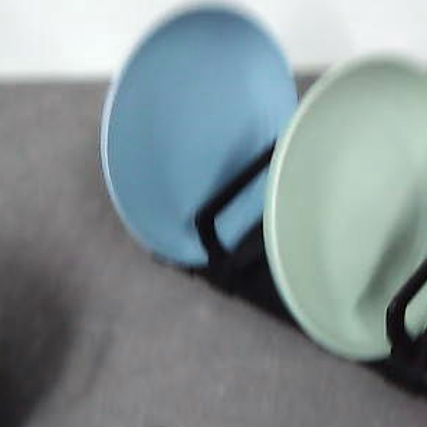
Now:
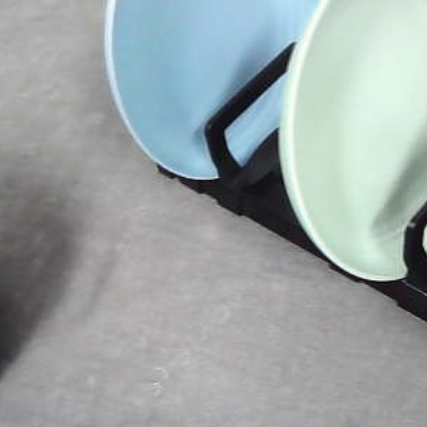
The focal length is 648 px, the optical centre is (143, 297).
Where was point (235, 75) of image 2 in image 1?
[221, 169]
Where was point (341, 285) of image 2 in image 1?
[329, 362]
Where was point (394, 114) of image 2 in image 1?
[369, 202]
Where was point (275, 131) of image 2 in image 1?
[259, 222]
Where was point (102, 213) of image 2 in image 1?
[99, 296]
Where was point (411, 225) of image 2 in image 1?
[393, 305]
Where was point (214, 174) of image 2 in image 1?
[204, 258]
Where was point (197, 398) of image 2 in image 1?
out of view
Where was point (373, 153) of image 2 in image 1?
[351, 237]
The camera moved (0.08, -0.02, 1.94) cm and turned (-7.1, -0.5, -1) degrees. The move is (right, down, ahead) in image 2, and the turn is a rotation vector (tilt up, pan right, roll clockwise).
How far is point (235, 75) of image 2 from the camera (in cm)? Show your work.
Match in image 1: (221, 169)
Lens distortion: small
Without the rotation = (221, 169) rotated by (7.1, 0.5, 1) degrees = (232, 84)
Parallax in y = 84 − 75 = 9 px, too small to triangulate
Depth by eye ≈ 51.1 cm
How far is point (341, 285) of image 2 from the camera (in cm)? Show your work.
Match in image 1: (329, 362)
Lens distortion: small
Without the rotation = (329, 362) rotated by (7.1, 0.5, 1) degrees = (334, 285)
Parallax in x = 334 − 341 = -7 px, too small to triangulate
Depth by eye ≈ 46.2 cm
